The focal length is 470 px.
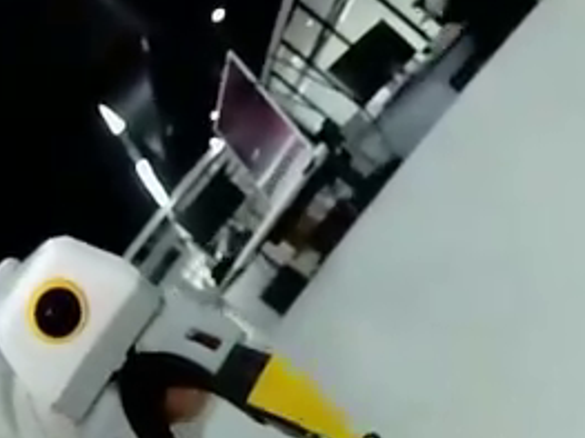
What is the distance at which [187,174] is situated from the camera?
6.02m

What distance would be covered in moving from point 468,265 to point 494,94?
377mm

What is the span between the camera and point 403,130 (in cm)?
244.3

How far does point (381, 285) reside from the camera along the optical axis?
39.1 centimetres

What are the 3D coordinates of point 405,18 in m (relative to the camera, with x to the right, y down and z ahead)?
(1.002, -1.943, 4.116)

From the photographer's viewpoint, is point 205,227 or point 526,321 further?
point 205,227

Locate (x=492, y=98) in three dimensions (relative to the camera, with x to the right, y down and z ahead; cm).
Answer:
(24.6, -15.9, 54.4)

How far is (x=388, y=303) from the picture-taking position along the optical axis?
0.35 m

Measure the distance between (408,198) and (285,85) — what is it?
18.605 feet

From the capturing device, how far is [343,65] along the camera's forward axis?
9.216 ft

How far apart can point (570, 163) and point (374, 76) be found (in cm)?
271.8

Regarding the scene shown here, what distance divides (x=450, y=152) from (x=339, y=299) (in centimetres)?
21.8

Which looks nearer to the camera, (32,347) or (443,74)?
(32,347)

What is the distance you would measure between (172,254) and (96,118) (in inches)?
98.96

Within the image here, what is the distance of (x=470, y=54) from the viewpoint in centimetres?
203.2

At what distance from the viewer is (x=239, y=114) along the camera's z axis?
3.049 feet

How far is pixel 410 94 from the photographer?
2.27 m

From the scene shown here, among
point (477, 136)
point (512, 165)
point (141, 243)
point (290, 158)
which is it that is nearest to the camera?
point (512, 165)

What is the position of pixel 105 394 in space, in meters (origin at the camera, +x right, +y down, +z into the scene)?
(-0.089, 0.077, 0.194)

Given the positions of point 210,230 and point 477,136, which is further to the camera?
point 210,230

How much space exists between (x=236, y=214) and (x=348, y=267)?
3.95m

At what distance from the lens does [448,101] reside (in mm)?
2158

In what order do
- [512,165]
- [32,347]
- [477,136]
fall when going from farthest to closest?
[477,136] → [512,165] → [32,347]
